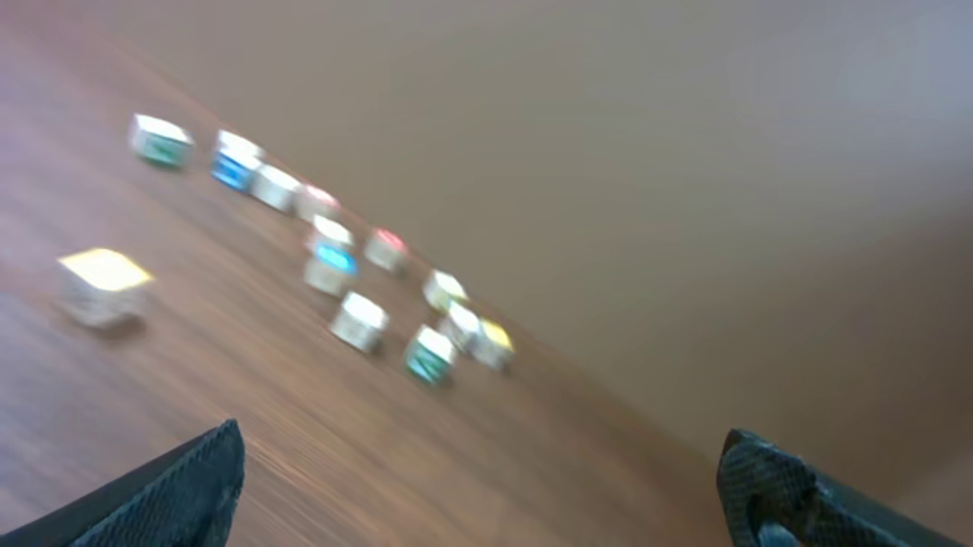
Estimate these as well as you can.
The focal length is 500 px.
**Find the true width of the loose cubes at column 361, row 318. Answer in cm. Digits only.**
4.2

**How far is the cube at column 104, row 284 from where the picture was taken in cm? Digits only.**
28.6

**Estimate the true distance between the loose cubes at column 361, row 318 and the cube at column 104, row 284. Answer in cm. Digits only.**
17.7

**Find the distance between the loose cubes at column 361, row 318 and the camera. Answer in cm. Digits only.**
41.3

